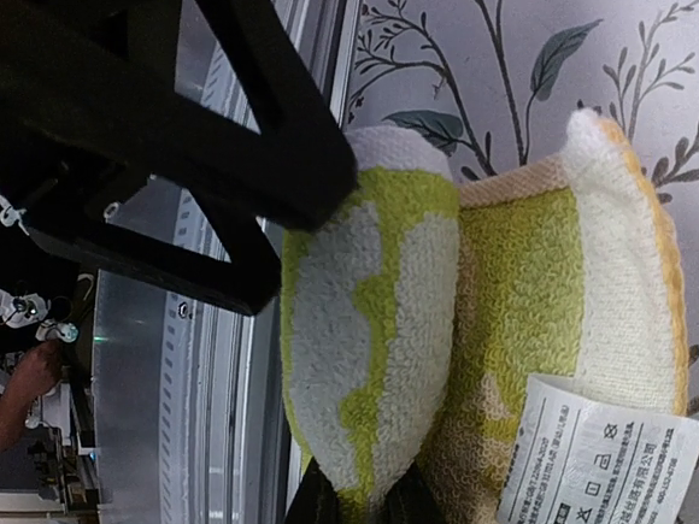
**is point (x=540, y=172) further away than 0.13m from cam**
No

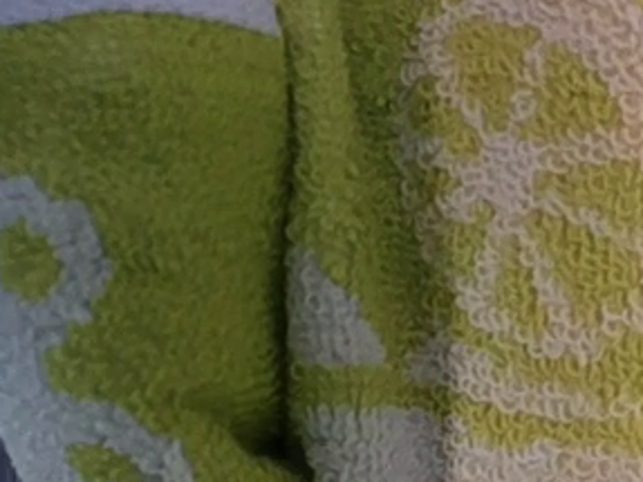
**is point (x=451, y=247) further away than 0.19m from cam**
No

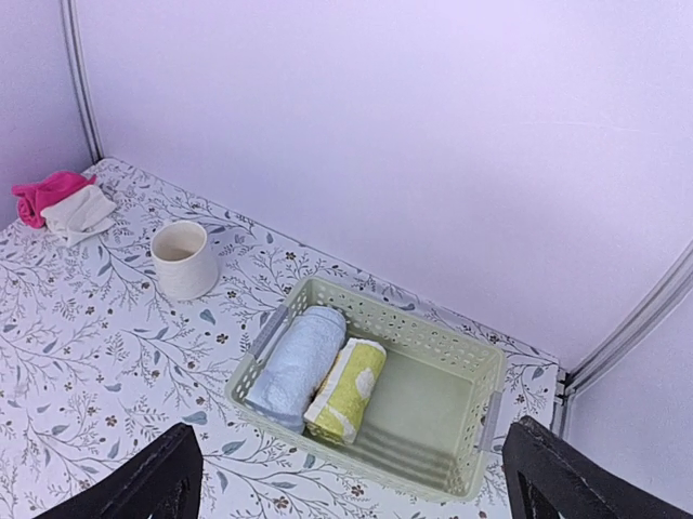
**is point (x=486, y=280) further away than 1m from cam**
No

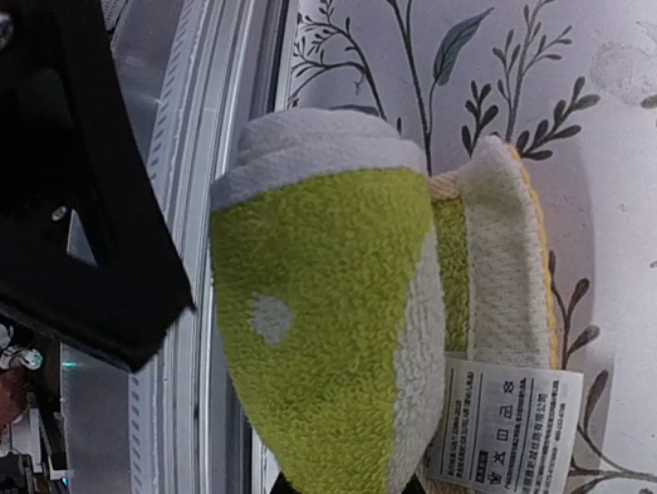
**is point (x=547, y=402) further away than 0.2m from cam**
No

